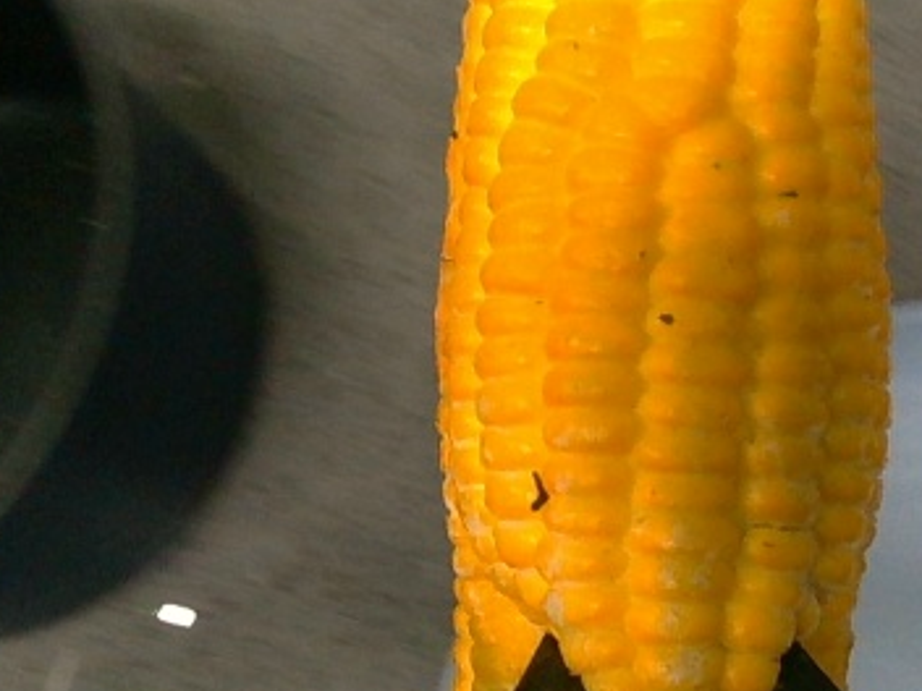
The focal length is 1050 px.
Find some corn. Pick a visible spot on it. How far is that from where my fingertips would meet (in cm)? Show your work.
Where the fingertips would meet: pixel (630, 642), depth ≈ 10.0 cm
Corn: pixel (666, 291), depth ≈ 8.6 cm
Forward = object depth - fingertip depth = 8.6 - 10.0 = -1.4 cm
Right of the fingertips ≈ 0.2 cm
Down from the fingertips ≈ -3.2 cm
Distance = √(forward² + right² + down²) = √((-1.4)² + 0.2² + (-3.2)²) = 3.5 cm
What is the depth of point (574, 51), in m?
0.092
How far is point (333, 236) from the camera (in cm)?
29.9
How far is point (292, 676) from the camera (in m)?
0.272
